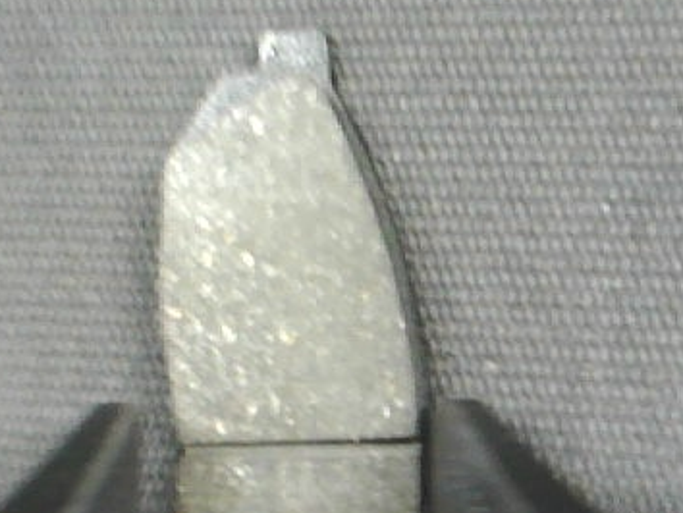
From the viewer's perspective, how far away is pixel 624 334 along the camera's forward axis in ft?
0.451

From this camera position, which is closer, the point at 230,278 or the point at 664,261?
the point at 230,278

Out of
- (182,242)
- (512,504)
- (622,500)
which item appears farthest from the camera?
(622,500)

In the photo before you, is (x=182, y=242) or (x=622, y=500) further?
(x=622, y=500)

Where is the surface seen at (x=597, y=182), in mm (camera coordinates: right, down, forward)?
(36, -11, 138)

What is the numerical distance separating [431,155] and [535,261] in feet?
0.070

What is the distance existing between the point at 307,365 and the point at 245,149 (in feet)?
0.088

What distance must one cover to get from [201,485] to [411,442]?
0.026 metres

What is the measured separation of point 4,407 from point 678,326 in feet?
0.329

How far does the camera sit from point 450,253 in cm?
13.9

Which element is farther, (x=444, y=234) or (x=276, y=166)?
(x=444, y=234)

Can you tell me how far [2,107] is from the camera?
14.7cm

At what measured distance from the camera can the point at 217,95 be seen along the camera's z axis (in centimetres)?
11.3

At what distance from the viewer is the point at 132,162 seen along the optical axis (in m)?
0.145

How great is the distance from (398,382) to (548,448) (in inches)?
1.35

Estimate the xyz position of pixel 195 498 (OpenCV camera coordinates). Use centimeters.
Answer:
(-1.8, 2.9, 11.5)

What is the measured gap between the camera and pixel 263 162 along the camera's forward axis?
11.0cm

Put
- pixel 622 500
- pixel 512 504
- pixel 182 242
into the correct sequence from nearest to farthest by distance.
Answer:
pixel 512 504 → pixel 182 242 → pixel 622 500

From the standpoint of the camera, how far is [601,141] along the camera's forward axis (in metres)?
0.138

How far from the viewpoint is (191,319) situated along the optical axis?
0.114 m

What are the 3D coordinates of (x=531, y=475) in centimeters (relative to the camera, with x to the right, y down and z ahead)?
(1.9, 2.2, 9.9)

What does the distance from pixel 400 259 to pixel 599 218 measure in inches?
1.37

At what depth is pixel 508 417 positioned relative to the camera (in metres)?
0.138
